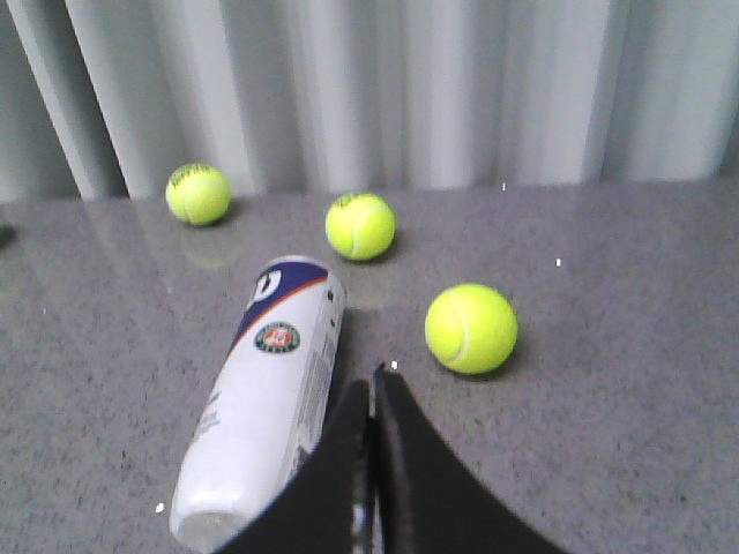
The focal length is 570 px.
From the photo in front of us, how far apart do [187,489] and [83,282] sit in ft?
1.120

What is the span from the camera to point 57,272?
0.578 metres

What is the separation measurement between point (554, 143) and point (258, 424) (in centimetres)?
49.9

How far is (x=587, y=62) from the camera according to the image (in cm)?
59.9

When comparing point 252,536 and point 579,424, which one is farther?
point 579,424

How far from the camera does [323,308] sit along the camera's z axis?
40.9 centimetres

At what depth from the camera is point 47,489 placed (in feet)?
1.205

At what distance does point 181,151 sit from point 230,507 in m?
0.525

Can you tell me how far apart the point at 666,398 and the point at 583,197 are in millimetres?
296

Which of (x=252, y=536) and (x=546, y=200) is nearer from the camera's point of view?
(x=252, y=536)

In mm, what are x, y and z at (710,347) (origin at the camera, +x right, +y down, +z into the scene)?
(259, 63, 432)

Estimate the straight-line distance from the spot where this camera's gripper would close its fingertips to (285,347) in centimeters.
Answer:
25.4

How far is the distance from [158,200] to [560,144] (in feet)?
1.583

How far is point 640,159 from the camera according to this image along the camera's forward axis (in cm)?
68.2

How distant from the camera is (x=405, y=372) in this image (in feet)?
1.413

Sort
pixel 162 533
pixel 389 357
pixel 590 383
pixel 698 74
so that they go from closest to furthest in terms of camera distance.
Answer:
pixel 162 533
pixel 590 383
pixel 389 357
pixel 698 74

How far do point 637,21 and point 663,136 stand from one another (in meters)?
0.133

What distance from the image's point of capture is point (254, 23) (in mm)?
601

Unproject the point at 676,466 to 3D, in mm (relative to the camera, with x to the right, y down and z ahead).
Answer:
(190, 125, 352)

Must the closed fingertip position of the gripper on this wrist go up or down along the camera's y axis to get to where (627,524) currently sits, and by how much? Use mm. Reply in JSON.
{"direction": "down", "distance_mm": 116}

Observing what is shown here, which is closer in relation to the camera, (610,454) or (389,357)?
(610,454)

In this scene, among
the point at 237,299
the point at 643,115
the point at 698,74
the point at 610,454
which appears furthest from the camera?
the point at 643,115

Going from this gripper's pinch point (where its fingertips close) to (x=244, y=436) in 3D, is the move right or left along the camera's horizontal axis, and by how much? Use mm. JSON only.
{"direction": "left", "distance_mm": 69}

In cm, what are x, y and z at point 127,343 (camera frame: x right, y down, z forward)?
(-19.9, 6.7, 47.9)

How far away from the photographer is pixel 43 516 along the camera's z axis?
35.2cm

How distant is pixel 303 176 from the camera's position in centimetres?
72.3

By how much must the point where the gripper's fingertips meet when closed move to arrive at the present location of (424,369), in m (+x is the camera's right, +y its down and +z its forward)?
(0.041, 0.049, 0.315)
